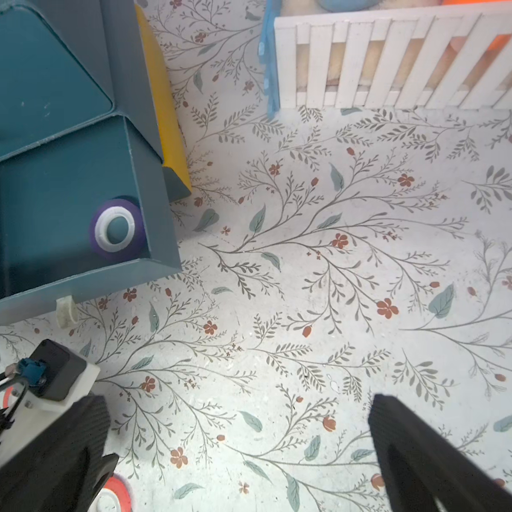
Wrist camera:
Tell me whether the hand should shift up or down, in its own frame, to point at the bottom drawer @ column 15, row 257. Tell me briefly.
The gripper should go down.
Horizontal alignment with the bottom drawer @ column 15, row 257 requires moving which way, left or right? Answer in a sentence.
To reach the bottom drawer, the hand has to go left.
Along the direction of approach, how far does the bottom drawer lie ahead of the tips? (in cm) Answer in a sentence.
Along the tool axis, the bottom drawer sits beyond the tool tip by 18.8 centimeters.
